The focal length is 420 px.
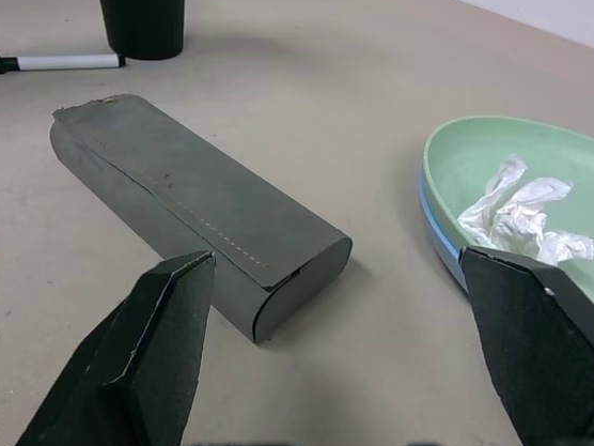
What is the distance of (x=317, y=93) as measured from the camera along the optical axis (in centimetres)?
33.0

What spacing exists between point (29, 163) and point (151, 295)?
7.21 inches

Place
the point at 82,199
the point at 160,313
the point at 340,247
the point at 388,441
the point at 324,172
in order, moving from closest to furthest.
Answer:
the point at 160,313
the point at 388,441
the point at 340,247
the point at 82,199
the point at 324,172

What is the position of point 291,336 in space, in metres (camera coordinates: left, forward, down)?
(0.002, 0.163, 0.044)

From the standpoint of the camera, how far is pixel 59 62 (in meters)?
0.283

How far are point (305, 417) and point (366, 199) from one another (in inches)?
5.02

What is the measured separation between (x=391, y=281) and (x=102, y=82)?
234 mm

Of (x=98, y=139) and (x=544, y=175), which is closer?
(x=98, y=139)

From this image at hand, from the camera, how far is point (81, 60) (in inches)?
11.39

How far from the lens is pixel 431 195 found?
189mm

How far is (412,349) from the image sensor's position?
0.169 meters

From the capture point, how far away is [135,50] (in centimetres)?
31.4

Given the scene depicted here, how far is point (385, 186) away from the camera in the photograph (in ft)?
0.814

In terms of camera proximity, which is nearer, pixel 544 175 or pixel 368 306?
pixel 368 306

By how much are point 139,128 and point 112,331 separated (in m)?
0.156

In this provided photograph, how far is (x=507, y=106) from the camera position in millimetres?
373

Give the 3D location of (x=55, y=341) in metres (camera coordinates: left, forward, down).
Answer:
(0.084, 0.144, 0.041)

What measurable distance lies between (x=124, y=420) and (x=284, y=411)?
3.54 inches

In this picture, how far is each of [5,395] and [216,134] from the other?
17.5cm

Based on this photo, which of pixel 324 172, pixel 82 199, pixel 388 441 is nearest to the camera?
pixel 388 441

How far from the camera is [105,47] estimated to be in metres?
0.327

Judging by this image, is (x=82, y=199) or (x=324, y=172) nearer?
(x=82, y=199)

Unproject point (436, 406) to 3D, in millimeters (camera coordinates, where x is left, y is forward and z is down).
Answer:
(-50, 152, 66)
